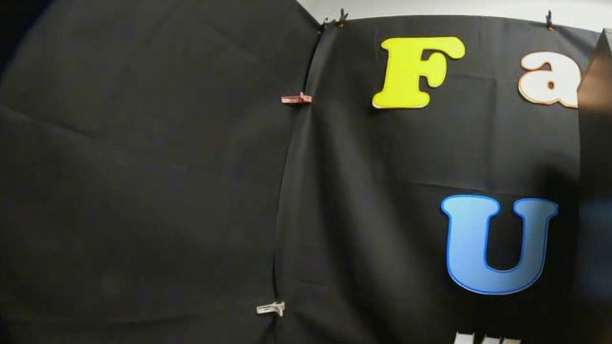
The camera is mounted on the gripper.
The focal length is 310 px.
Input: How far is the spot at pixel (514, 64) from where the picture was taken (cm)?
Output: About 78.5 centimeters
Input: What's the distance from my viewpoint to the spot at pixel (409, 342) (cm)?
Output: About 75.1 centimeters
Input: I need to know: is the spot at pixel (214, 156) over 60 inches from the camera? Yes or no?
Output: No
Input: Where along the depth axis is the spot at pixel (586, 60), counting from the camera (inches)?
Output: About 25.9 inches
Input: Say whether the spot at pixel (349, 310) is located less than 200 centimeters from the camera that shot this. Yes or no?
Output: Yes
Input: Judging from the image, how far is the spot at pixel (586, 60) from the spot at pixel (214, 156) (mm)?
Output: About 1222 millimeters
